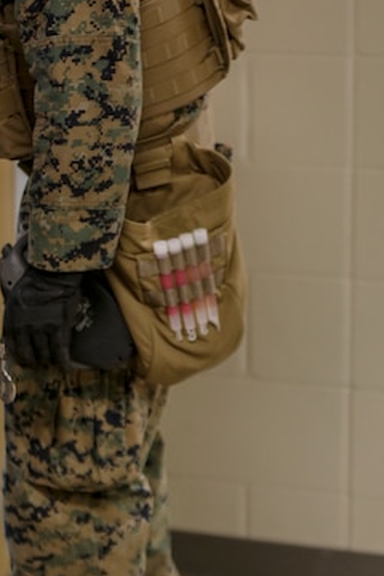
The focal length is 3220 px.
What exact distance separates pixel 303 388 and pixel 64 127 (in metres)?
2.07

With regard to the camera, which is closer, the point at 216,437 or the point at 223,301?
the point at 223,301

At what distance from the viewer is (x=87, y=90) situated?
4633 mm

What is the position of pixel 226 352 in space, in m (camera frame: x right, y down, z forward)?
(0.05, 0.10, 5.15)

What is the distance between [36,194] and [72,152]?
0.11 m

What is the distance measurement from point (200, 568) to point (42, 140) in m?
2.34

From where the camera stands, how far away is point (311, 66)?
6.46 meters

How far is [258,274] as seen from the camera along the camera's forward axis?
21.7 ft

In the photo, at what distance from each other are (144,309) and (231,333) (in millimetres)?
220

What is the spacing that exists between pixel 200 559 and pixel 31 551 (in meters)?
1.78

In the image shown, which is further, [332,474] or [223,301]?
[332,474]

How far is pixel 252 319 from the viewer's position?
666 centimetres

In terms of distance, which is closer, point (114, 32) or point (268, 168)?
point (114, 32)

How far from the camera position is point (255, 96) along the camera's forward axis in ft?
21.5

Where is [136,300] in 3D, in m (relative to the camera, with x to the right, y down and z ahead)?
(-0.09, 0.02, 4.97)

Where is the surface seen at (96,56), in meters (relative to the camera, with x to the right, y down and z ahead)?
(-0.14, -0.33, 4.63)

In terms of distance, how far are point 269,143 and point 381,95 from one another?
0.93 ft

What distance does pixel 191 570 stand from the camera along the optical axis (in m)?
6.89

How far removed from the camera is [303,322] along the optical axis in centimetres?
658

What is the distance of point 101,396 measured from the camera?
198 inches

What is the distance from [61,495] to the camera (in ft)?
16.7
